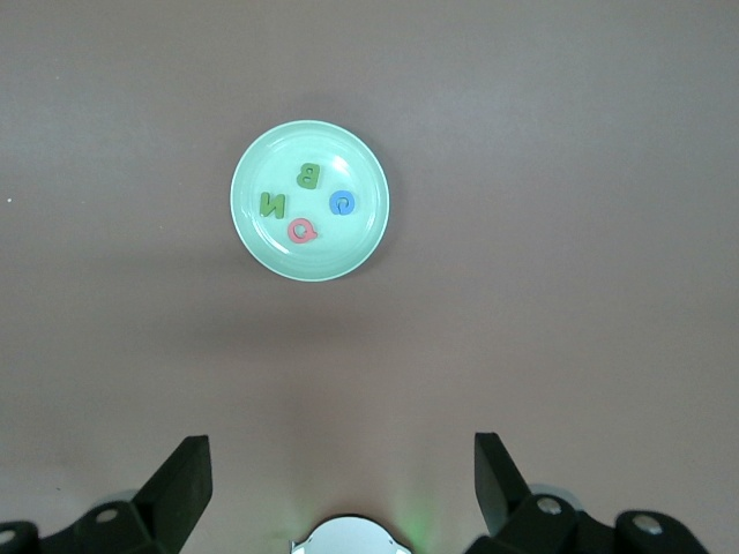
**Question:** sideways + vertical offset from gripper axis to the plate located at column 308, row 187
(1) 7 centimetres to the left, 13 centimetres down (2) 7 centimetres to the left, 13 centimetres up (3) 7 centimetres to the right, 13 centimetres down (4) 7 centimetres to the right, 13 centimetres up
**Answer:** (2) 7 centimetres to the left, 13 centimetres up

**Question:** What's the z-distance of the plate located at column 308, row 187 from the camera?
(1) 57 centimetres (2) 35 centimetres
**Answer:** (1) 57 centimetres

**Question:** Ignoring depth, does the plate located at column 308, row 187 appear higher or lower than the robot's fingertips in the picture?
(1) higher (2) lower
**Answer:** (1) higher

